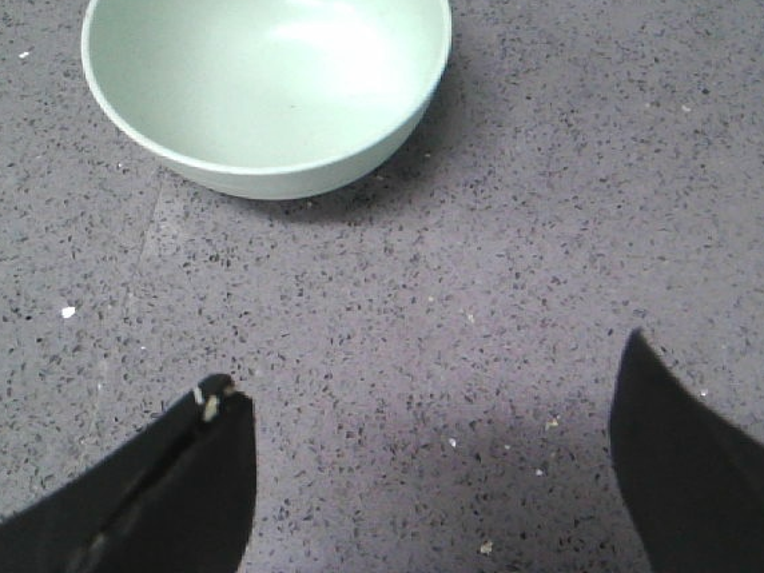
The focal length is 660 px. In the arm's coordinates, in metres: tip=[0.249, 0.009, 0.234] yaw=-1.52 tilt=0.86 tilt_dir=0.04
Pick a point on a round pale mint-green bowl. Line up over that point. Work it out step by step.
Round pale mint-green bowl: at (273, 62)
Going straight down, the gripper lands at: (432, 507)
Offset right in the image ≈ -0.068 m
Offset up in the image ≈ 0.192 m
Image right, in the arm's axes = (cos(yaw), sin(yaw)) = (cos(-1.52), sin(-1.52)) = (0.051, -0.999)
Image up, in the arm's axes = (-sin(yaw), cos(yaw)) = (0.999, 0.051)
Move = offset right × image right + offset up × image up = -0.068 × (0.051, -0.999) + 0.192 × (0.999, 0.051) = (0.188, 0.078) m
Target = tip + move = (0.249, 0.009) + (0.188, 0.078) = (0.437, 0.087) m
Distance to move = √(0.188² + 0.078²) = 0.204 m
Lined up already (within 0.02 m)? 0.204 ≥ 0.02, so no
